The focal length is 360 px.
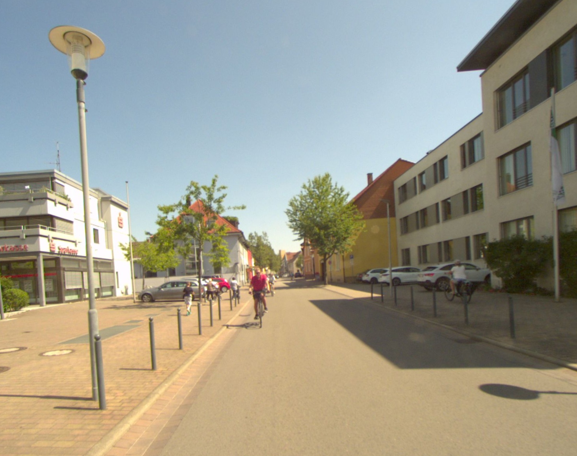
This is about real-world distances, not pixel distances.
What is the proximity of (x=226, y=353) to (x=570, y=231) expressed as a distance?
12.0 metres

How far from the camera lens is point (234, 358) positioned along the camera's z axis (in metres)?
7.07

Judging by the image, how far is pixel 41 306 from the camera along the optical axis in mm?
20261

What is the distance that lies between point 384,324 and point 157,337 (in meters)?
7.03

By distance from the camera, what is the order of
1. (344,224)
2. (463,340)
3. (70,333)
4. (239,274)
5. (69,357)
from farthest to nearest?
(239,274)
(344,224)
(70,333)
(463,340)
(69,357)

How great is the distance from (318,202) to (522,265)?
950 inches

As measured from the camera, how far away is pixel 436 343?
8.32 m

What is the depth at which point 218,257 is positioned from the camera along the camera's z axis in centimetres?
4657

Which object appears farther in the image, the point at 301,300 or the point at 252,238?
the point at 252,238

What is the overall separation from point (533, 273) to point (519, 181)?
5010 mm

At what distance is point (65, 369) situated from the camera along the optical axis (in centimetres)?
614

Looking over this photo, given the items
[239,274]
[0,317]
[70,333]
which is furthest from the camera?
[239,274]

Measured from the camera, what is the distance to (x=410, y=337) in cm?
920

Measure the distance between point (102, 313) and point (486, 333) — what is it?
54.8 ft

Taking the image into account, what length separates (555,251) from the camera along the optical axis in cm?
1273

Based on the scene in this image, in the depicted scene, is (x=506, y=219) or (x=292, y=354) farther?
(x=506, y=219)

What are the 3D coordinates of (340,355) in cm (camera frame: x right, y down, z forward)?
(105, 267, 724)

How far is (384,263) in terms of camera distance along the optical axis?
1593 inches

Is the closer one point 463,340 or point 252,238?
point 463,340

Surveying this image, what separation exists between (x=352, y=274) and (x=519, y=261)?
1000 inches

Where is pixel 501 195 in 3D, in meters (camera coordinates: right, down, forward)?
(10.41, -1.42, 19.26)

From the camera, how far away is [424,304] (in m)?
15.7

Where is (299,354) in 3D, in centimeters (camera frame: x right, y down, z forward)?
(21, 273, 740)
